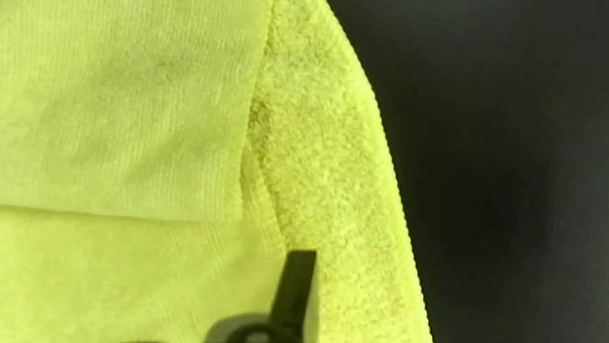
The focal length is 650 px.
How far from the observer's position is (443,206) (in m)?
0.234

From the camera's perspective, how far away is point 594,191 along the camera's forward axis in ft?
0.728

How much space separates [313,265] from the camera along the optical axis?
5.80 inches

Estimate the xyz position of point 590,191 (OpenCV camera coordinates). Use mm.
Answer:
(101, 7, 222)

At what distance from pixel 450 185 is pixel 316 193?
4.8cm

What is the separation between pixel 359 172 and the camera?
0.744 feet

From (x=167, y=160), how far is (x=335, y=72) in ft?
0.212

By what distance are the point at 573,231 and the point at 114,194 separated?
0.161 meters

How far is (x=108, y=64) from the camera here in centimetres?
23.1

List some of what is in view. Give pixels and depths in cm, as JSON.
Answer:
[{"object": "towel", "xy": [66, 73], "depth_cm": 23.2}]

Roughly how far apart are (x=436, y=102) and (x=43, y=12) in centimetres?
13.8

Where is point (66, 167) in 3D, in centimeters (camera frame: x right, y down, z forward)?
(-8.0, -0.1, 23.1)

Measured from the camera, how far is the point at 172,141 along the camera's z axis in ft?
0.743

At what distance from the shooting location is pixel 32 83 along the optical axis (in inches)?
9.18

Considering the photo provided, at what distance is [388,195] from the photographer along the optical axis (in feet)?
0.739
